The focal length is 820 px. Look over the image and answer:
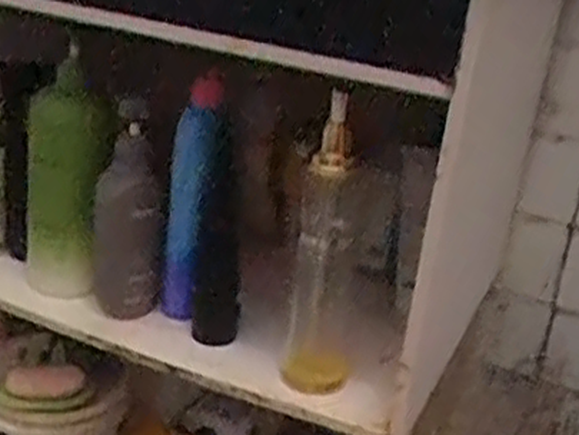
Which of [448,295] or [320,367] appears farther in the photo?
[448,295]

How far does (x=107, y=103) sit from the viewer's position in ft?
2.627

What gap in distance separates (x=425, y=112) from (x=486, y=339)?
1.595 ft

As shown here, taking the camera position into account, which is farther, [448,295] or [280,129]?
[448,295]

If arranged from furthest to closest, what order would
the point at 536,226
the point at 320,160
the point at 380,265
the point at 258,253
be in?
1. the point at 536,226
2. the point at 380,265
3. the point at 258,253
4. the point at 320,160

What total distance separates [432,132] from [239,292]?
242mm

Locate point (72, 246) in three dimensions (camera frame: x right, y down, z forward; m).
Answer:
(-0.225, 0.030, 0.851)

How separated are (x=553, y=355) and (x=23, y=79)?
0.746 m

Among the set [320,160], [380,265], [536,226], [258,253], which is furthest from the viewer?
[536,226]

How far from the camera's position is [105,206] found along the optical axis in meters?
0.830

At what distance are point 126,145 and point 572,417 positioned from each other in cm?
71.5

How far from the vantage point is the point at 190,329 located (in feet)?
2.683

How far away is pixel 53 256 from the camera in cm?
85.9

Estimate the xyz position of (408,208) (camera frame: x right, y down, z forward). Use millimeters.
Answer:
(117, -9, 806)

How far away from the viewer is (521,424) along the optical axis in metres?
1.124

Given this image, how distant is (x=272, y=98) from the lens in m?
0.703

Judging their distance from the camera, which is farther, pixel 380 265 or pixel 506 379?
pixel 506 379

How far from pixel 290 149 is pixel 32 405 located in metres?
0.452

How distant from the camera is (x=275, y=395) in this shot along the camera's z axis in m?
0.724

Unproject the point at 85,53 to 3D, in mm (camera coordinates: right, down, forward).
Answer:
(-200, -160, 802)

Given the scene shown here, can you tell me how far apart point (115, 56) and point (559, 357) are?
27.34 inches

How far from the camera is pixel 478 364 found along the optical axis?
112.4 centimetres

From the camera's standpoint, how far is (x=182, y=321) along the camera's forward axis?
82.6 centimetres
